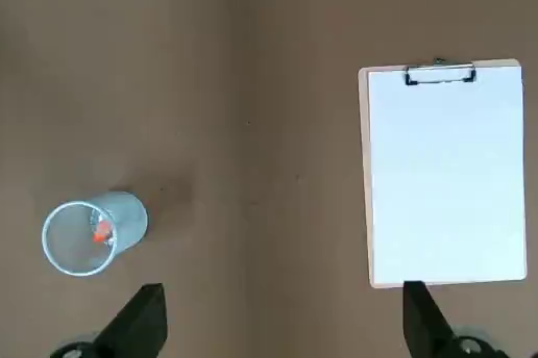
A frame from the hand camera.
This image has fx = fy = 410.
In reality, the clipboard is 22.4 cm wide.
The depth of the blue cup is 53.3 cm.
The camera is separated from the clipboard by 56.5 cm.
